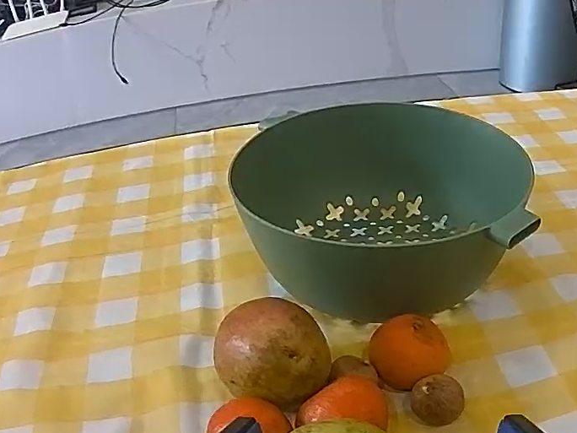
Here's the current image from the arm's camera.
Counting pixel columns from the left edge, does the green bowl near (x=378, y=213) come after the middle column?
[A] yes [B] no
A
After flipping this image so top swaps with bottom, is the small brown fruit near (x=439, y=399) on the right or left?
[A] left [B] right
B
